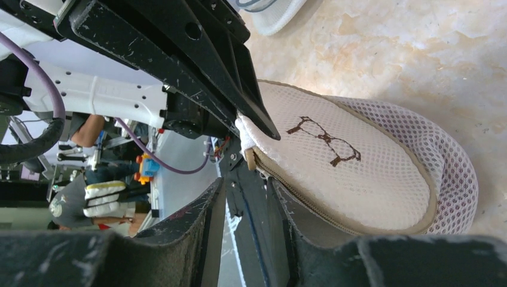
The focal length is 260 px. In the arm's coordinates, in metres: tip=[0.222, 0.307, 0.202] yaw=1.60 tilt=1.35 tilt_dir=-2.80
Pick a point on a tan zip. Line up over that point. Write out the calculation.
Tan zip: at (252, 158)
Where the gripper would land: (398, 202)
Error right in the image ≈ 0.013 m (measured parallel to the ground, though from here the point appears left of the landing spot)
Error up in the image ≈ 0.009 m
Image right, in the arm's axes = (cos(yaw), sin(yaw)) = (cos(1.60), sin(1.60)) = (-0.029, 1.000)
Image up, in the arm's axes = (-sin(yaw), cos(yaw)) = (-1.000, -0.029)
Move = error right * image right + error up * image up = 0.013 * (-0.029, 1.000) + 0.009 * (-1.000, -0.029) = (-0.009, 0.013) m
Target = tip + move = (0.222, 0.307) + (-0.009, 0.013) = (0.213, 0.320) m
Length of the move = sqrt((-0.009)^2 + 0.013^2) = 0.016 m
Lined up already (within 0.02 m)? 0.016 < 0.02, so yes
